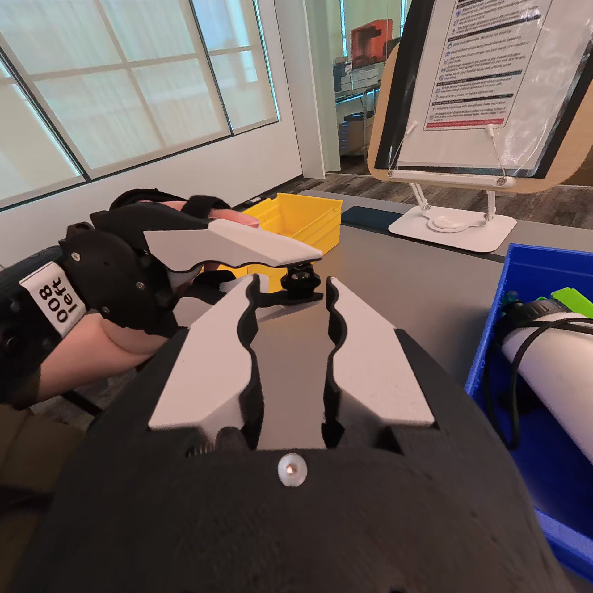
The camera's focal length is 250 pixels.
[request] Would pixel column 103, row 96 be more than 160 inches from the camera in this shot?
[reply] no
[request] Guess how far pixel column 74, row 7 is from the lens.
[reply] 183.2 centimeters
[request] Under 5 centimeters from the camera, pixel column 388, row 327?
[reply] no
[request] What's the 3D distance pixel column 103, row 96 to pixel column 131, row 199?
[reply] 291.0 centimeters
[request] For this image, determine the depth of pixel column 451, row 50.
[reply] 40.4 centimeters
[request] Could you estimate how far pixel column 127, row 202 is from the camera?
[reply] 18.1 centimeters
